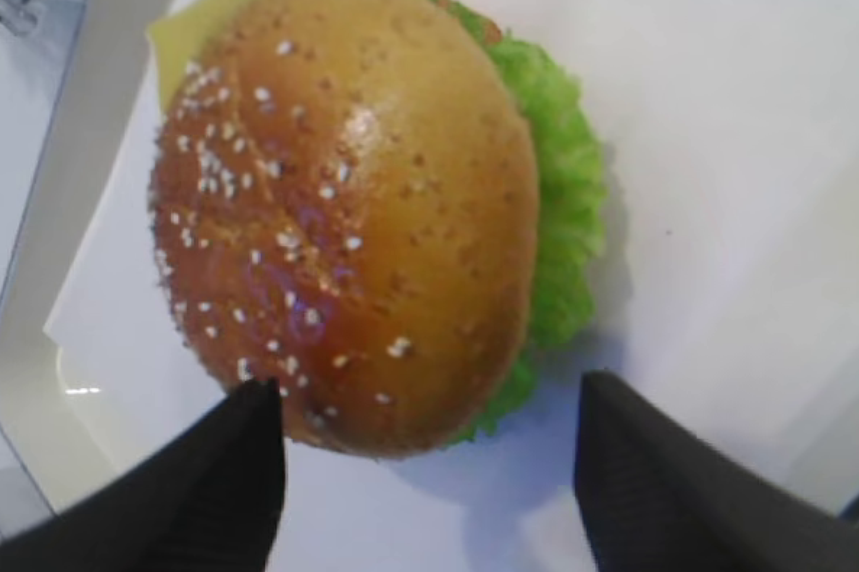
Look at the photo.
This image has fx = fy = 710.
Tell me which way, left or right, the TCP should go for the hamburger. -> Left.
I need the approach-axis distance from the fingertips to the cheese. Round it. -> 0.08 m.
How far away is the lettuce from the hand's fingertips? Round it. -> 0.06 m.
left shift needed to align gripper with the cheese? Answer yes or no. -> Yes.
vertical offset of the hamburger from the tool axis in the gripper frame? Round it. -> Up: 0.04 m.
